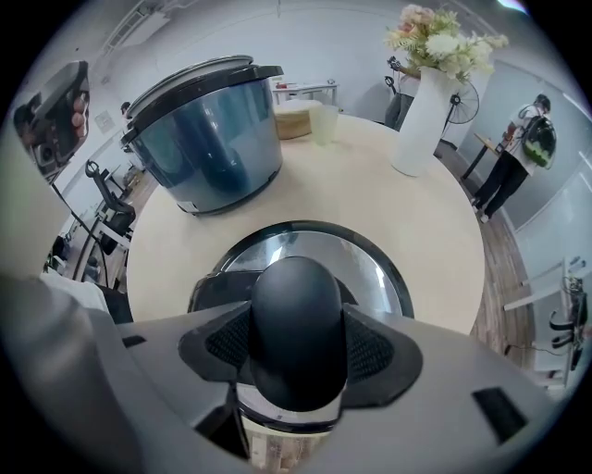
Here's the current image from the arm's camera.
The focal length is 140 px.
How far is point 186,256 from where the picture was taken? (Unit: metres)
~0.186 metres
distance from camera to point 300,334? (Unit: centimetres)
~8.4 centimetres
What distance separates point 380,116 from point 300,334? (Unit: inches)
~138.5 inches
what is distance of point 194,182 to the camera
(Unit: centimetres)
~16.6 centimetres
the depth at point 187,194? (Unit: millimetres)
~177 millimetres
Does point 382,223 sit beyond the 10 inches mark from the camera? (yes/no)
No
